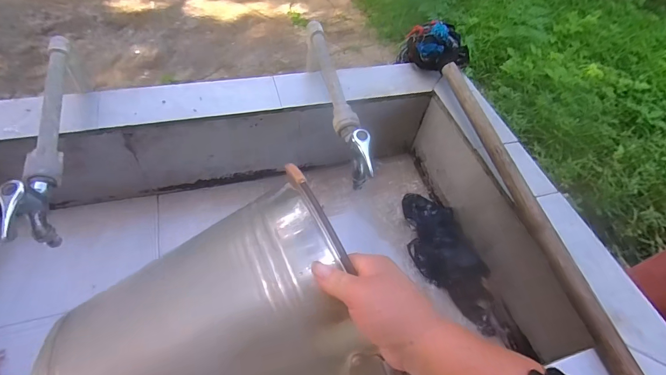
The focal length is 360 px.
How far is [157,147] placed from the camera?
642 millimetres

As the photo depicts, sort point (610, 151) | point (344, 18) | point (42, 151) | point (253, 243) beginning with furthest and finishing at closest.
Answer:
1. point (344, 18)
2. point (610, 151)
3. point (42, 151)
4. point (253, 243)

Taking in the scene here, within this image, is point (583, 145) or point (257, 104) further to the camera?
point (583, 145)

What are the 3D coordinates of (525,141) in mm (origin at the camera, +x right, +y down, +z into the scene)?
(1010, -242, 1872)

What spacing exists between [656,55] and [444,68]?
214.5 centimetres

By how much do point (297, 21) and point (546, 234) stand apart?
7.915ft

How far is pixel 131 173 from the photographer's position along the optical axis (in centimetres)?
67.2

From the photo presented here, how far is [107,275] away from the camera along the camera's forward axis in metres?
0.649

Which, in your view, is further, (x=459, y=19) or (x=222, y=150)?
(x=459, y=19)

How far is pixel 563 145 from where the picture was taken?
66.94 inches

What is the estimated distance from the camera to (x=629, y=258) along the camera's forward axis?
5.061 feet

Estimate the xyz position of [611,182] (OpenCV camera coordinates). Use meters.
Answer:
(1.182, -0.019, 1.516)

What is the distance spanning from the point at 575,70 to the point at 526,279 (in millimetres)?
1902

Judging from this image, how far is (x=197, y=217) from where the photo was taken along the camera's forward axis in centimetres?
72.7

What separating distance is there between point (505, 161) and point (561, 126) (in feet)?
4.725

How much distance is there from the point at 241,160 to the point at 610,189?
5.216 feet

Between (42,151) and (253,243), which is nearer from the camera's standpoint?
(253,243)

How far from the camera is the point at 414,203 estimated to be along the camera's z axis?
0.745 metres

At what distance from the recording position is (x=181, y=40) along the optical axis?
221.5 cm

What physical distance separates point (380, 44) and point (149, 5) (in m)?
1.590

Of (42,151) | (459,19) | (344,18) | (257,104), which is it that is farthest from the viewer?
(344,18)

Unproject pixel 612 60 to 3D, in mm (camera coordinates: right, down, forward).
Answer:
(1595, -724, 2038)

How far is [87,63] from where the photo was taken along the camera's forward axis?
200.1 cm
